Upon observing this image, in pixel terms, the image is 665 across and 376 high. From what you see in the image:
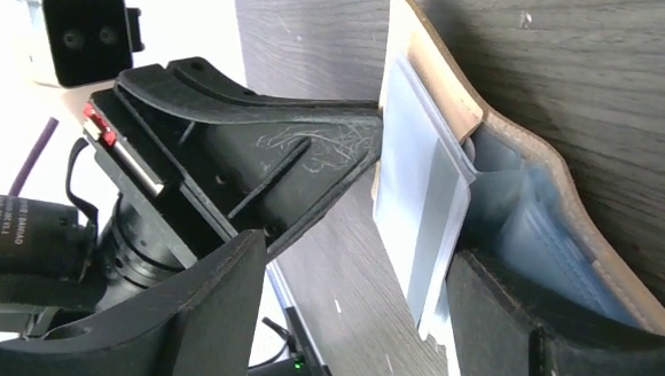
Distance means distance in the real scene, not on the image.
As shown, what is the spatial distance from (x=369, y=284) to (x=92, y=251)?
5.66 inches

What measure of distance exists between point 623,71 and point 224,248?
97 mm

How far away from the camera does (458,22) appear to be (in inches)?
5.44

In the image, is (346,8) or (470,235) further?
(346,8)

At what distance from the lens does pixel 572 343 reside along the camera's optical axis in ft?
0.211

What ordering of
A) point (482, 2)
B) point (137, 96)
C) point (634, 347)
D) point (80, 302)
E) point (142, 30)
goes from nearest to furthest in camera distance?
point (634, 347)
point (482, 2)
point (137, 96)
point (80, 302)
point (142, 30)

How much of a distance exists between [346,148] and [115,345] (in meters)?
0.132

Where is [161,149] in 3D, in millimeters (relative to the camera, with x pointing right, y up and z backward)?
(-70, 16, -209)

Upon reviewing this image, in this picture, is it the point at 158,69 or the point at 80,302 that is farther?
the point at 80,302

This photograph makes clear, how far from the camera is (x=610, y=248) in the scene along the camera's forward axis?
0.096 metres

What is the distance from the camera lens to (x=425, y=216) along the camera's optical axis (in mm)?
143

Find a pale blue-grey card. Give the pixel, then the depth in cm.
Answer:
(414, 178), 14.9 cm

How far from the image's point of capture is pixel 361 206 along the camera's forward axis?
25.8cm

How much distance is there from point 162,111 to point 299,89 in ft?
0.476

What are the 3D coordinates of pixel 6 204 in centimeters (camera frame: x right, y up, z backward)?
(-15.0, -0.8, -23.5)

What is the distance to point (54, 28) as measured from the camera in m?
0.214

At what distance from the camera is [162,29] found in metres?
0.590

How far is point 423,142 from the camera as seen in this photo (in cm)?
14.0
